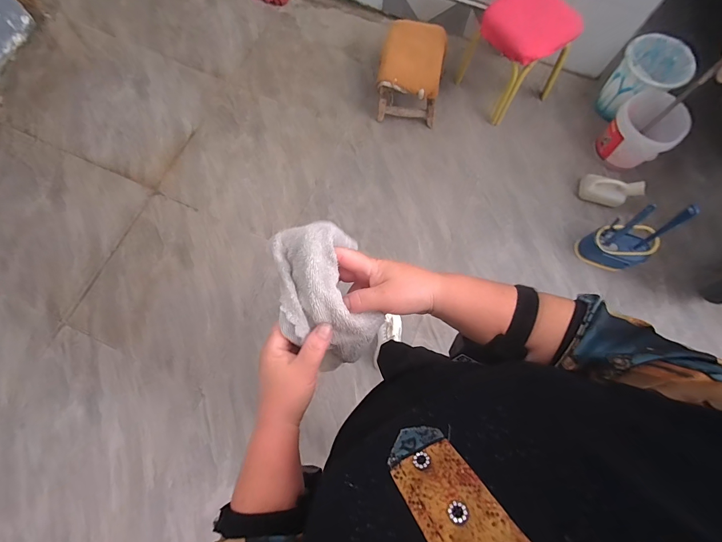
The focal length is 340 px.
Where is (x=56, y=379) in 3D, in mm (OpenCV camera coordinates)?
(-1002, 359, 1103)

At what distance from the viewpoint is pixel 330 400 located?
114.2cm

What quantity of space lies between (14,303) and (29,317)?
8.1cm

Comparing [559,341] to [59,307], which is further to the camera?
[59,307]

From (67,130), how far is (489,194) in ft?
5.641

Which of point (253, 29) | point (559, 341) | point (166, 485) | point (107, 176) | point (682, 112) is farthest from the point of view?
point (253, 29)

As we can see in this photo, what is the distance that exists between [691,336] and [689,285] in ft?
0.674

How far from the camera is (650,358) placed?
0.258 meters

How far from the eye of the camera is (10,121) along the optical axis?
4.539 ft

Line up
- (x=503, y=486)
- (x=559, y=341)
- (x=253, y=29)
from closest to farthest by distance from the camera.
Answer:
(x=503, y=486)
(x=559, y=341)
(x=253, y=29)

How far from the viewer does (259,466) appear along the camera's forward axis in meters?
0.299

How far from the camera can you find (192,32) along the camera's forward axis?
5.053 ft

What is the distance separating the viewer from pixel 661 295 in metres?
1.198

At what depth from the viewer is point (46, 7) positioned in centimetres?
156.9

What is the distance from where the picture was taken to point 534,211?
1.314m

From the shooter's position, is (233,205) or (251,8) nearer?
(233,205)

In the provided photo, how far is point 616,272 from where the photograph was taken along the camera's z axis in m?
1.240

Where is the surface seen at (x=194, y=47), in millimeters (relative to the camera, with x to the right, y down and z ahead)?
(-735, -985, 1511)

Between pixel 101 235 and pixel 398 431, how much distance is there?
144.2 cm

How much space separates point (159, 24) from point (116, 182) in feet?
2.674

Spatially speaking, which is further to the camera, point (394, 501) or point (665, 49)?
point (665, 49)

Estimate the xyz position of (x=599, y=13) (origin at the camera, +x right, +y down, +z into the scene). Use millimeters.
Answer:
(882, -950, 1274)

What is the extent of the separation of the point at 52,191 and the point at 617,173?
7.236ft
